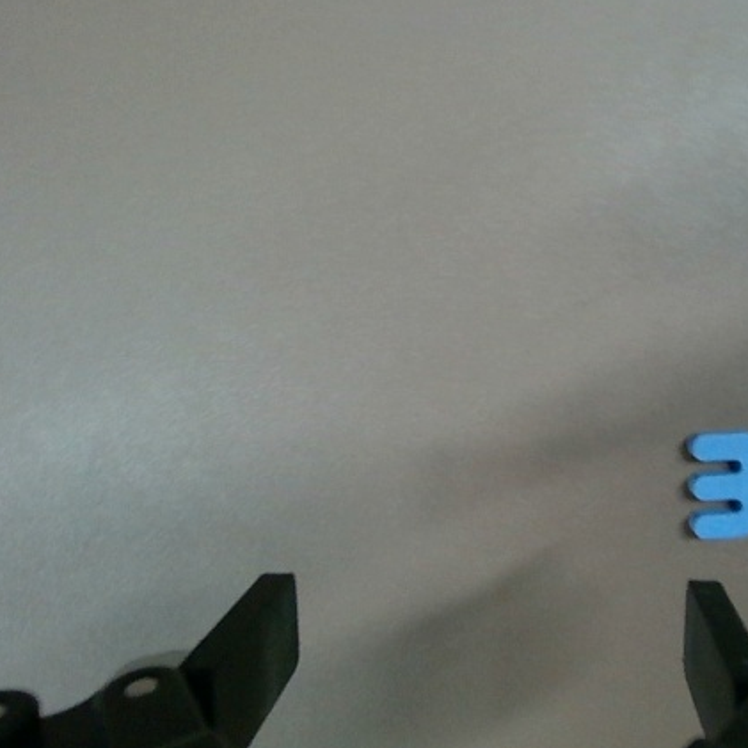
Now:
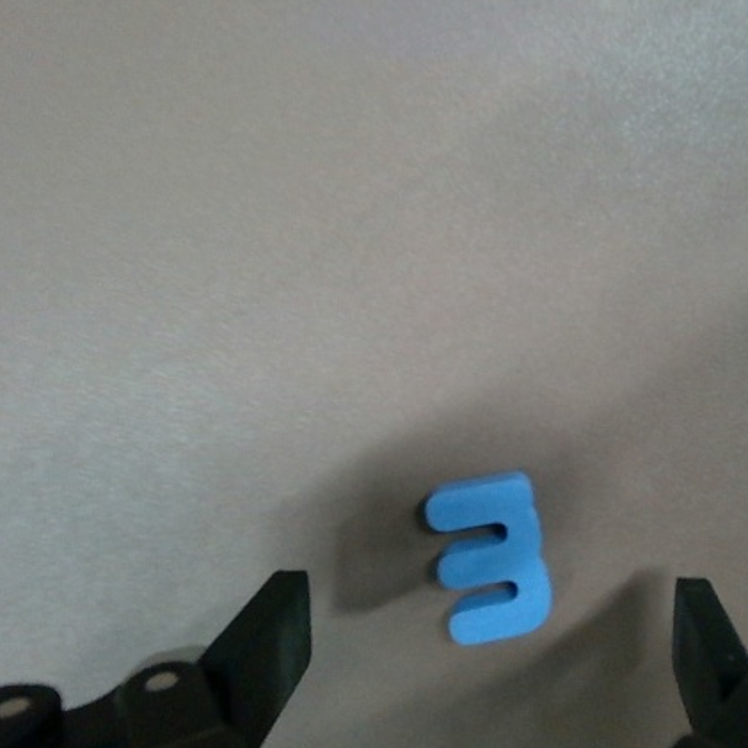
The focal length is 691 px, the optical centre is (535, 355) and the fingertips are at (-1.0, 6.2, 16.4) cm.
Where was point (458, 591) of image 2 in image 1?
[703, 502]
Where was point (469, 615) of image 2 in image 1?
[707, 519]
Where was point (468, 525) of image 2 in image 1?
[716, 458]
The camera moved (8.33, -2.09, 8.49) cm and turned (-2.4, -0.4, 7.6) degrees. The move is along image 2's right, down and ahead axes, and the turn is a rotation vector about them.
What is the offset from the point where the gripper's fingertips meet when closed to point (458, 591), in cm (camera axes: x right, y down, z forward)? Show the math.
Same point in image 1: (703, 502)
Lens distortion: small
Without the rotation = (703, 502) rotated by (2.4, 0.4, -7.6) degrees = (723, 449)
Shift in x = 723 − 458 = 265 px
Pixels from centre = 723 − 535 = 188 px
Depth = (focal length × move right − pixels from centre × move ahead) / shift = (691 × 8.33 − 188 × 8.49) / 265 = (5756.03 − 1596.12) / 265 = 4159.91 / 265 = 15.7 cm
Right of the camera = (x − centre x) × depth / focal length = (458 − 535) × 15.7 / 691 = -1.7 cm
Down from the camera = (y − centre y) × depth / focal length = (591 − 355) × 15.7 / 691 = 5.4 cm
Offset = (right, down, depth) − fingertips = (-1.7, 5.4, 15.7) − (-1.0, 6.2, 16.4) = (-0.7, -0.8, -0.7) cm
Between the fingers? yes
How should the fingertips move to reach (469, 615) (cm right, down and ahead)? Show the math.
Same point in image 1: (707, 519)
Lens distortion: small
Without the rotation = (707, 519) rotated by (2.4, 0.4, -7.6) degrees = (729, 465)
Shift in x = 729 − 469 = 260 px
Pixels from centre = 729 − 535 = 194 px
Depth = (focal length × move right − pixels from centre × move ahead) / shift = (691 × 8.33 − 194 × 8.49) / 260 = (5756.03 − 1647.06) / 260 = 4108.97 / 260 = 15.8 cm
Right of the camera = (x − centre x) × depth / focal length = (469 − 535) × 15.8 / 691 = -1.5 cm
Down from the camera = (y − centre y) × depth / focal length = (615 − 355) × 15.8 / 691 = 5.9 cm
Offset = (right, down, depth) − fingertips = (-1.5, 5.9, 15.8) − (-1.0, 6.2, 16.4) = (-0.5, -0.3, -0.6) cm
Between the fingers? yes
